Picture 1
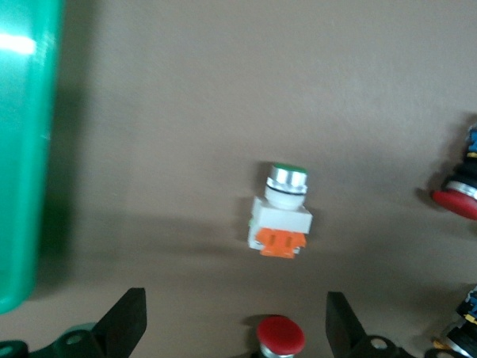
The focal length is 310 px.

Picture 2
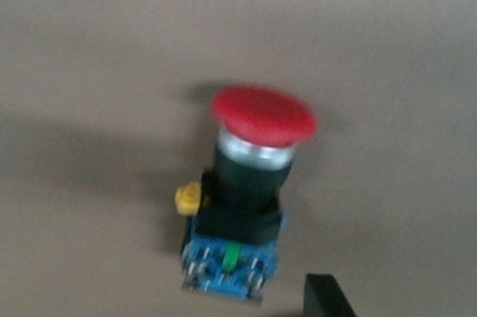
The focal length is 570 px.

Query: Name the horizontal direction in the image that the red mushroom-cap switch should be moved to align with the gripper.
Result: left
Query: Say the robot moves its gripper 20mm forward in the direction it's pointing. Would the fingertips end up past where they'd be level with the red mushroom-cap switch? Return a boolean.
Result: false
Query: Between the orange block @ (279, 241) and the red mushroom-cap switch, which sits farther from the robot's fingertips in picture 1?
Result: the red mushroom-cap switch
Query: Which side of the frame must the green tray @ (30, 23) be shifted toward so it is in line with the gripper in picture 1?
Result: right
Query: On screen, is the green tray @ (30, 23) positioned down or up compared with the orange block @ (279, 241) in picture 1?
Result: up
